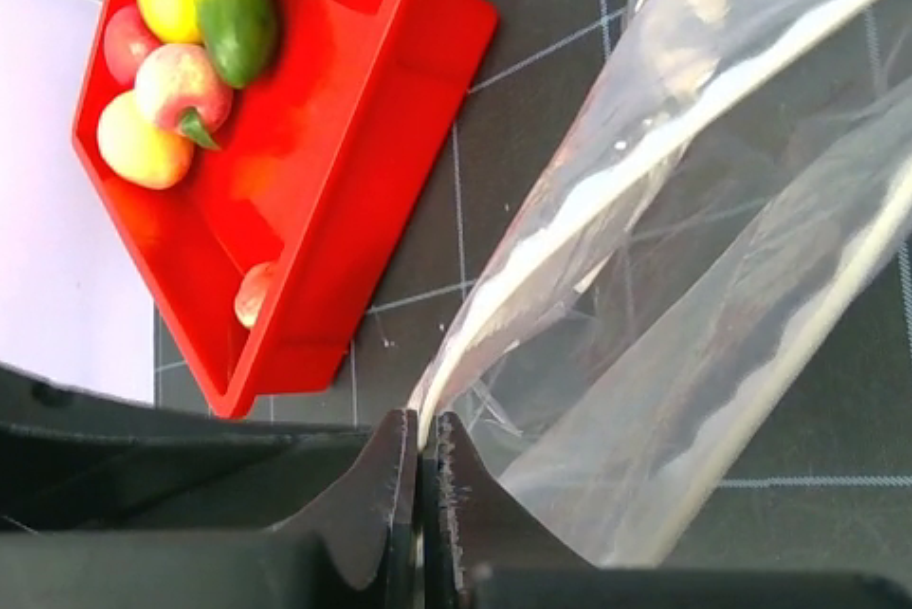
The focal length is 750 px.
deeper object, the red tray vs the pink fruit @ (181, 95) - The pink fruit
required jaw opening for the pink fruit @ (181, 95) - 7.3 centimeters
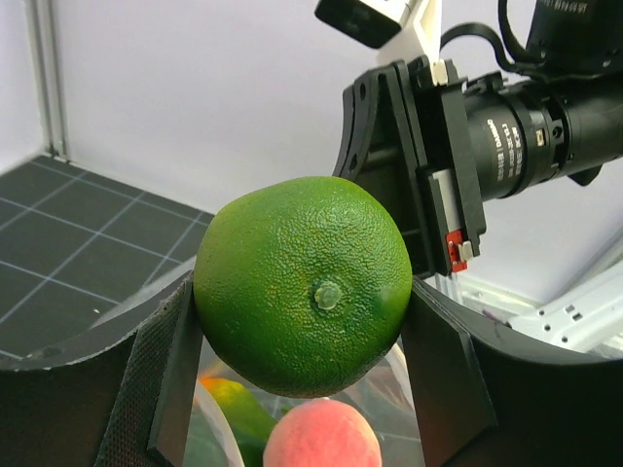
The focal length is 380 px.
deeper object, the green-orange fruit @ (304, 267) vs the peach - The peach
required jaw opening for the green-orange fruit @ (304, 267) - 6.6 centimeters
